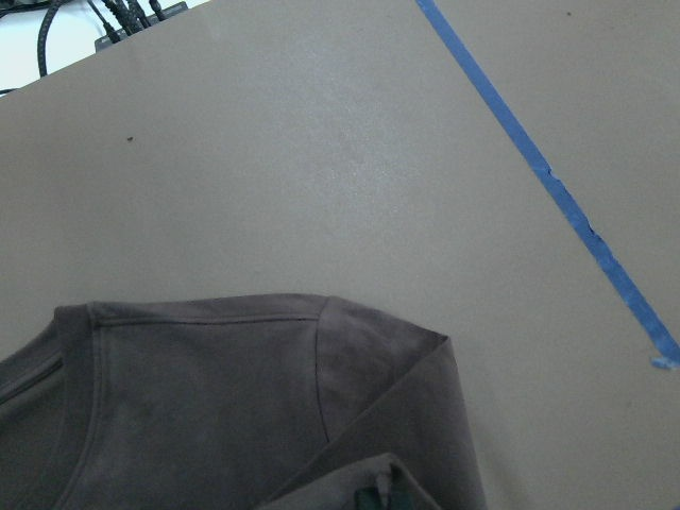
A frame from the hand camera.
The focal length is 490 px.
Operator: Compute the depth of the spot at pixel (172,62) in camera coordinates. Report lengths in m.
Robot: Maybe 0.339 meters.
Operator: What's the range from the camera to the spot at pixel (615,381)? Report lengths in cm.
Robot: Maybe 24.8 centimeters.
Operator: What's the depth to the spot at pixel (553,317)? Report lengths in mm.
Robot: I'd estimate 261 millimeters.
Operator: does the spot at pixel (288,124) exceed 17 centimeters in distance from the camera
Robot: Yes
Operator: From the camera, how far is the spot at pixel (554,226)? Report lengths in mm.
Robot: The depth is 277 millimeters.
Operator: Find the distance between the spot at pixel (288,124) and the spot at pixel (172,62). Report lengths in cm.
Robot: Best guess: 9.9 centimeters.
